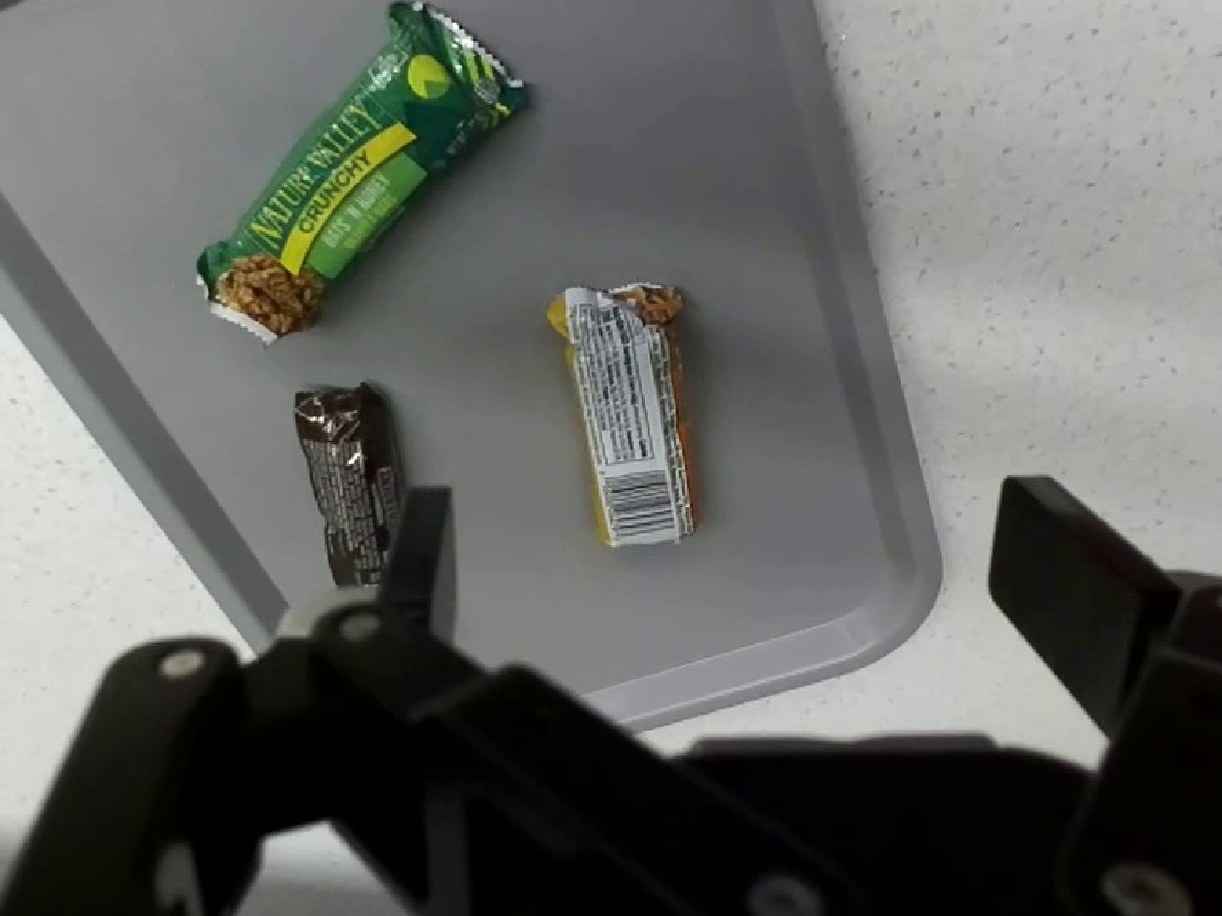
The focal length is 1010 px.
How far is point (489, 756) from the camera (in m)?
0.09
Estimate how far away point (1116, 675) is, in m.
0.12
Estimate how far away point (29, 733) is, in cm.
51.1
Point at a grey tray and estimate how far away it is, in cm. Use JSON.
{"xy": [113, 59], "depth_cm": 34.0}
